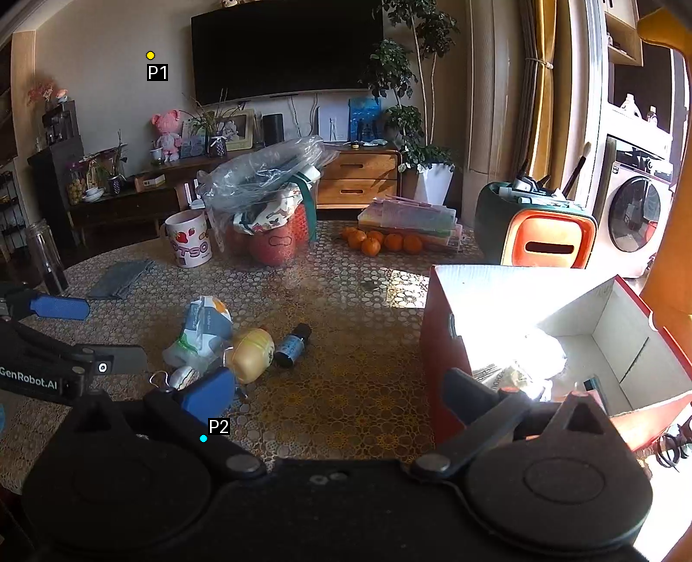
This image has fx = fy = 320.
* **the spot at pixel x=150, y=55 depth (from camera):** 58.9 inches.
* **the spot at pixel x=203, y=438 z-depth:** 2.5 inches.
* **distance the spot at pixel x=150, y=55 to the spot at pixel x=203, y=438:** 101.9 inches.
